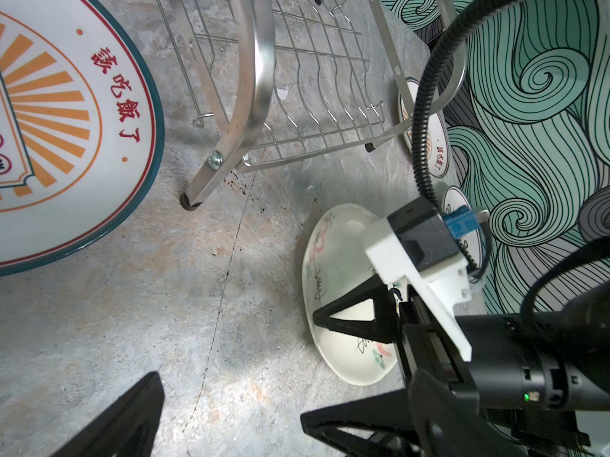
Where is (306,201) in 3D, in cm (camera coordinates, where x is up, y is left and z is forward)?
(3.0, 0.0, 31.0)

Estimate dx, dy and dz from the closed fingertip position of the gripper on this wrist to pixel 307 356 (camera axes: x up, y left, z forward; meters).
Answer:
(-0.072, -0.009, 0.174)

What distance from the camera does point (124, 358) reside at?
165 mm

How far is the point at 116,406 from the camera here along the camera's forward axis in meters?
0.069

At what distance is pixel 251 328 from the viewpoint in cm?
23.1

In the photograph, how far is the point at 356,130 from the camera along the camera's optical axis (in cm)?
40.7

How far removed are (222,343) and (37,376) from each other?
11.4cm

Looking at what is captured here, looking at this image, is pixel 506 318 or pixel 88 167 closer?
pixel 88 167

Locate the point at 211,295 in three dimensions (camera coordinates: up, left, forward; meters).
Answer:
(-0.054, 0.080, 0.213)

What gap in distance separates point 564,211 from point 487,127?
0.823ft

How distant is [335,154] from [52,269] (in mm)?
318

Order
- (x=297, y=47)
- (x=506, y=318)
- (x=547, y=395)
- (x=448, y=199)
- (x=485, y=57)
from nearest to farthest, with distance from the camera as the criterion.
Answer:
(x=547, y=395)
(x=506, y=318)
(x=297, y=47)
(x=448, y=199)
(x=485, y=57)

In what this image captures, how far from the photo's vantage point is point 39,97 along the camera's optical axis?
0.157m

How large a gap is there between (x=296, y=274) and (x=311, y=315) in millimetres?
42

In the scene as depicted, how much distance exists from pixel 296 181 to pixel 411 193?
285 millimetres

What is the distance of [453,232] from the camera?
0.526 ft

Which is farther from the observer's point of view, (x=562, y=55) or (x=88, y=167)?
(x=562, y=55)

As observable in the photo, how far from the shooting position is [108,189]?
0.544 feet

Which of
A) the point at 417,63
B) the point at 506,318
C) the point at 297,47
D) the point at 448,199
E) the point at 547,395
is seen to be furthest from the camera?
the point at 417,63

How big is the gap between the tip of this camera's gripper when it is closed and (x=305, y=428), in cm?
9.8

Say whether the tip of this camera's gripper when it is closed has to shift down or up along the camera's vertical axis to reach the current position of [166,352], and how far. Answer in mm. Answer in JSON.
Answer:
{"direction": "down", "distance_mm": 33}

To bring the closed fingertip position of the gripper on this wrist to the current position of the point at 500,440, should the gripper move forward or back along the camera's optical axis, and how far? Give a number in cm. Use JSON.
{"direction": "back", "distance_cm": 2.7}

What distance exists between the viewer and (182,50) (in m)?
0.239

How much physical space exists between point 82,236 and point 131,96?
0.105 meters

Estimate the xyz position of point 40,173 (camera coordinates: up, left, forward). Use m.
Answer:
(0.032, 0.165, 0.150)

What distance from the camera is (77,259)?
6.22 inches

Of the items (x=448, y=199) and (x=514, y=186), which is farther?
(x=514, y=186)
